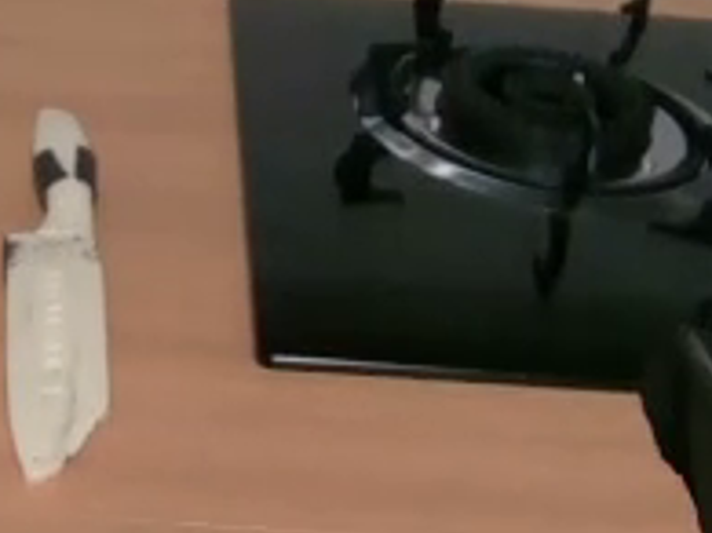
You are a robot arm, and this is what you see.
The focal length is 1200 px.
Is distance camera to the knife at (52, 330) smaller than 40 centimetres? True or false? False.
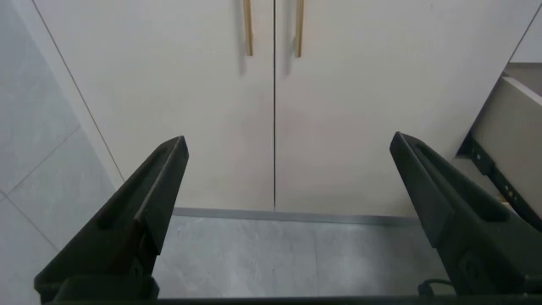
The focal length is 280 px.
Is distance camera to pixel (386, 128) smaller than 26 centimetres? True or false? False.
